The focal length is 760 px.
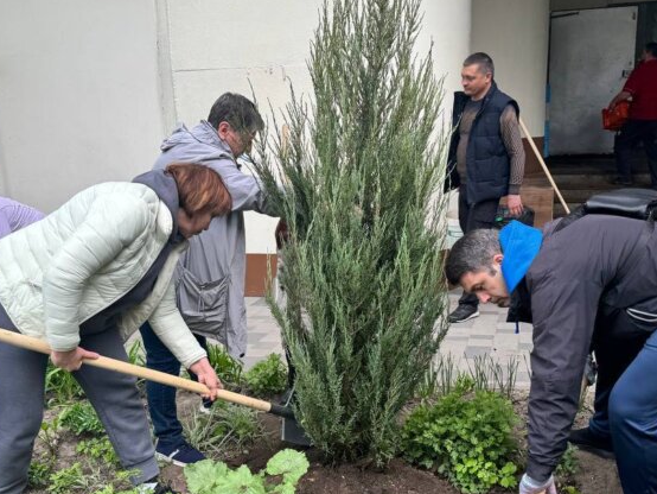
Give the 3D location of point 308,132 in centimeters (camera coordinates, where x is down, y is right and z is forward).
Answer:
(-56, -10, 377)

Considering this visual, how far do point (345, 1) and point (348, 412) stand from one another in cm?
188

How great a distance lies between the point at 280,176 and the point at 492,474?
1.75 m

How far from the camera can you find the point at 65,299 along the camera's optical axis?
2.80 m

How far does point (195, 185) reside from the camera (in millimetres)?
3032

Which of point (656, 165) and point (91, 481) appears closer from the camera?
point (91, 481)

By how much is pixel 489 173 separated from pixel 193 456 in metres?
3.41

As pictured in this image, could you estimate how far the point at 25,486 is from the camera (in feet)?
10.9

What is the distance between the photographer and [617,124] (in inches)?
388

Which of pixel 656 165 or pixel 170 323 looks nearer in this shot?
pixel 170 323

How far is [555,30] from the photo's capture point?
12.3 metres

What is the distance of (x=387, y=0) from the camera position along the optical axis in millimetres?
3519

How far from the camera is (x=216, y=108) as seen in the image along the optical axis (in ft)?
13.1

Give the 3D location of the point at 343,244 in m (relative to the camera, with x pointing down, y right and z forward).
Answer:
(-0.01, 0.06, 3.30)

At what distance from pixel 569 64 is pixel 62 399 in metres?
10.3

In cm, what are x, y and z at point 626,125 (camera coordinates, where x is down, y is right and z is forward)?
(-158, 390, 994)

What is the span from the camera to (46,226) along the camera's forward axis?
3.03 meters

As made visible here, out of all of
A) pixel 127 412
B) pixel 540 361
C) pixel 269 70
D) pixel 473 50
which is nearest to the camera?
pixel 540 361

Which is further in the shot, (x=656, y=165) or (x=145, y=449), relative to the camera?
(x=656, y=165)

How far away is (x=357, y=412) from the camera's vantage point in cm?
335

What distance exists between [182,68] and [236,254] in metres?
3.46

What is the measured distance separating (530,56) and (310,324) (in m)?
7.40

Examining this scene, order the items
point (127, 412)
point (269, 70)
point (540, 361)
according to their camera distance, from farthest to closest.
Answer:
point (269, 70) → point (127, 412) → point (540, 361)
